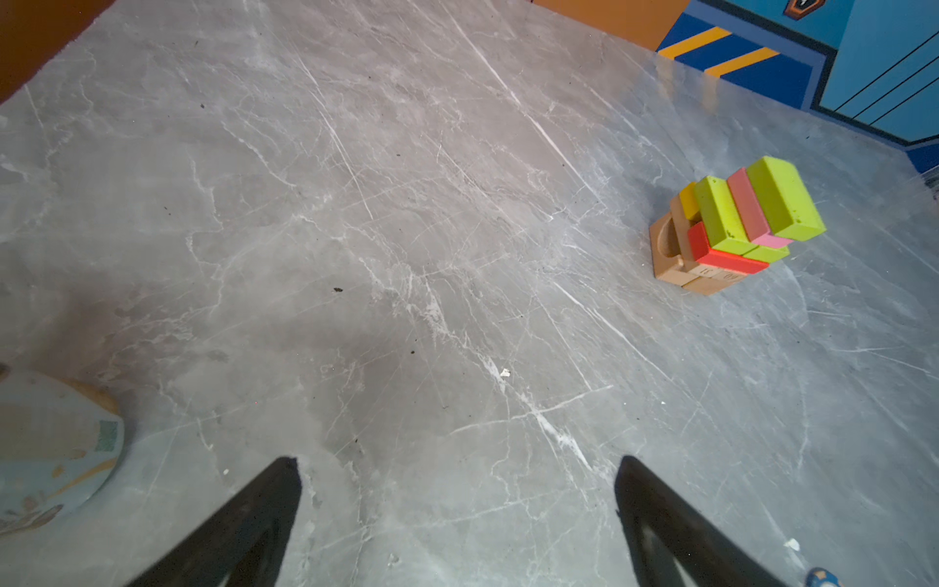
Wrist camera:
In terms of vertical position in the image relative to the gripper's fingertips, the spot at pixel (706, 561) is further down.
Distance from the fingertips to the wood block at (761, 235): 291 mm.
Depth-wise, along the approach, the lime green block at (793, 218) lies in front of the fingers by 163 mm.
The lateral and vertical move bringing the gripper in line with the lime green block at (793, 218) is 240 mm to the right and 24 mm up.
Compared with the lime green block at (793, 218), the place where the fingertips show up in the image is lower.
